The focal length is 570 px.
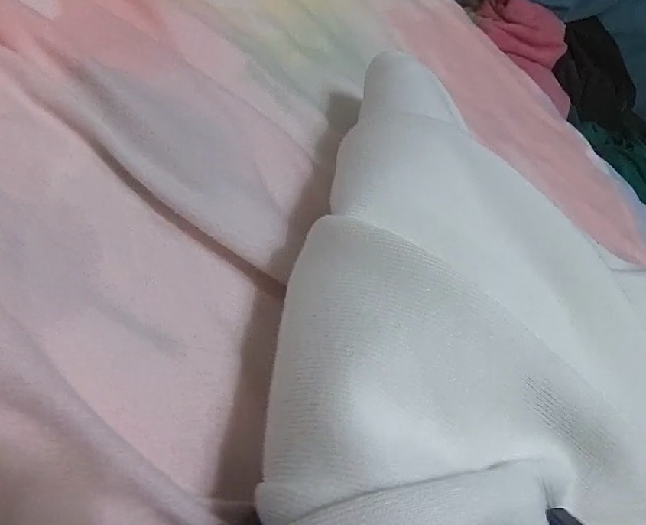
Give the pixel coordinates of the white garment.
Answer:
[488,339]

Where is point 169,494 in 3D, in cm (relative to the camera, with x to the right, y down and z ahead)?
(-3.7, 5.2, 12.1)

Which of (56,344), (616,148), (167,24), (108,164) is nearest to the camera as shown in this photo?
(56,344)

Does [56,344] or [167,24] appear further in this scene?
[167,24]

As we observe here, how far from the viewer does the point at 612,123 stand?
1.286 metres

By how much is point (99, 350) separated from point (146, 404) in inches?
0.72

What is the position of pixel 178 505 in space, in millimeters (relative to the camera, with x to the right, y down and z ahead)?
(-35, 54, 121)

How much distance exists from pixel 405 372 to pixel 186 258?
0.077 m

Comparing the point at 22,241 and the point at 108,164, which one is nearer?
the point at 22,241

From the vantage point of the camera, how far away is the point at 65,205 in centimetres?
15.2

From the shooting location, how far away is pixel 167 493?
121 millimetres

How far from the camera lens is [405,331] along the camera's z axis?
138 mm

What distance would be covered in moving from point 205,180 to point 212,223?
1.9 cm

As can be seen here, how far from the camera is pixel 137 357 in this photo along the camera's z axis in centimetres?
14.2

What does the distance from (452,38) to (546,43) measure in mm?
975

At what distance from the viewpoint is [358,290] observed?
5.72 inches

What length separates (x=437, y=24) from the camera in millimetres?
504

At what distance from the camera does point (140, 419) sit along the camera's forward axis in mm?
132
